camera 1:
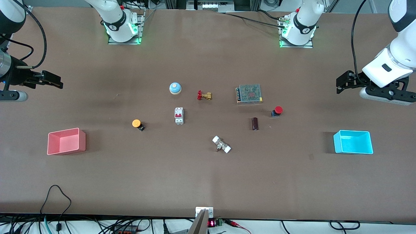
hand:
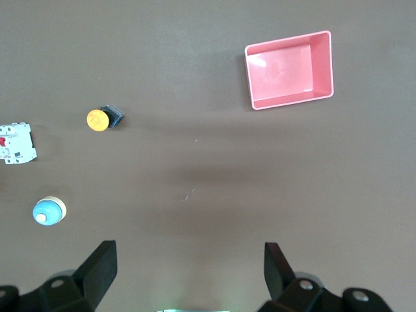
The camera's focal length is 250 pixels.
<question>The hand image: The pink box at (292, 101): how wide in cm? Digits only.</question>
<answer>15.1</answer>
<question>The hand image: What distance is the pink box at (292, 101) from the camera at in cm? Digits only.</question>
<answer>45.4</answer>
